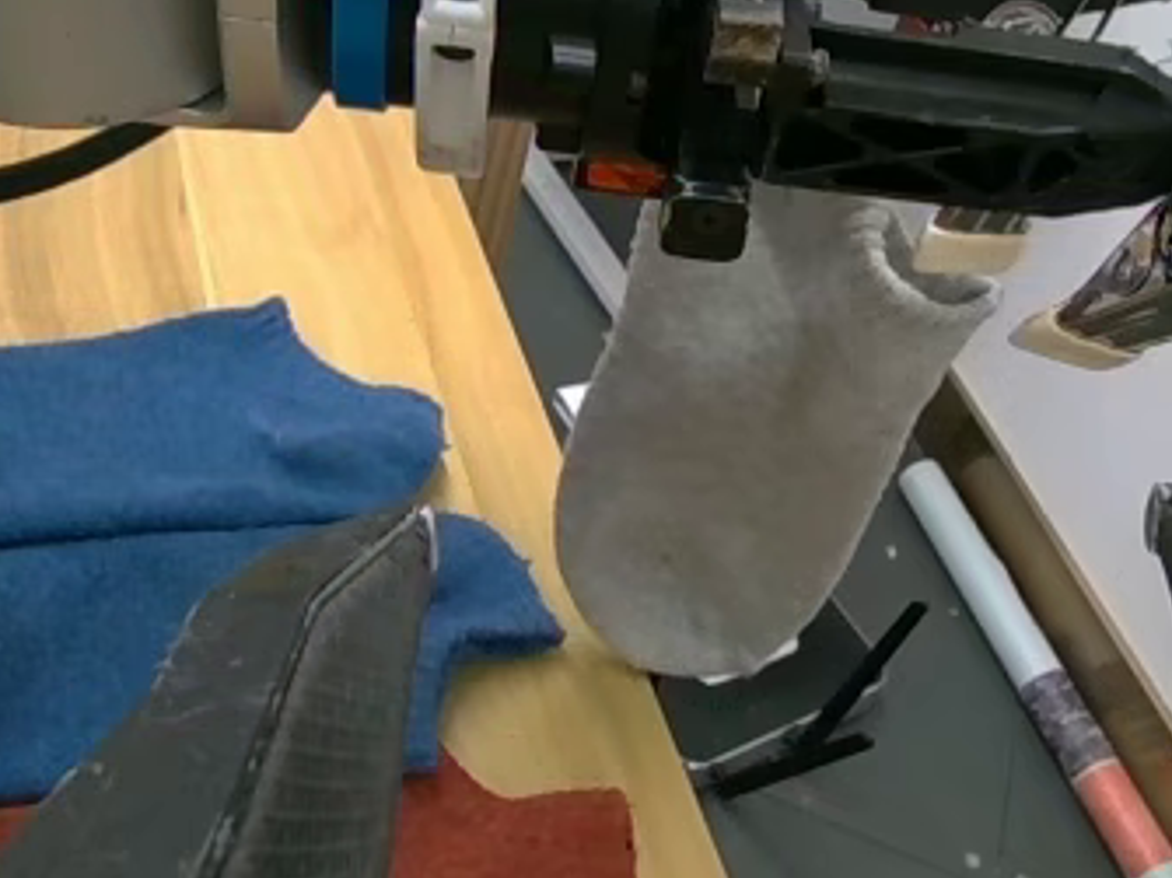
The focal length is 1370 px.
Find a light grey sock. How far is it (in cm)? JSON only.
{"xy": [764, 383], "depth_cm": 28.9}
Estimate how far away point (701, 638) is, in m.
0.347
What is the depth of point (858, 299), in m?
0.264
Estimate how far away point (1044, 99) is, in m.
0.199
